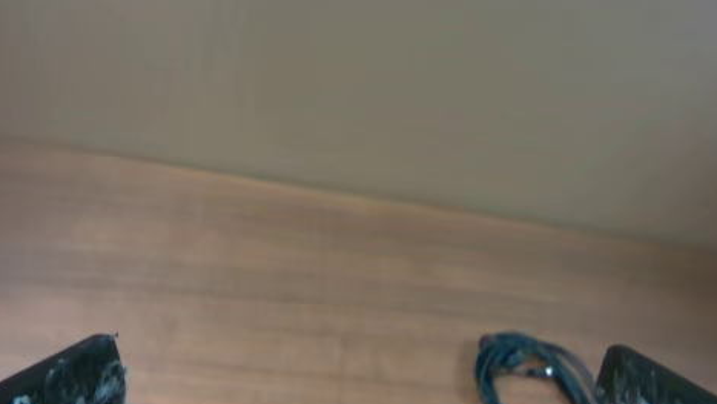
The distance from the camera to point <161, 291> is 51.4 cm.
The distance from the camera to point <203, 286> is 53.1 cm.
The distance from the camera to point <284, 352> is 48.2 cm.
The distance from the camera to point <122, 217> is 59.6 cm.
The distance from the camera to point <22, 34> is 61.6 cm.
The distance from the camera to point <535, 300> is 63.1 cm.
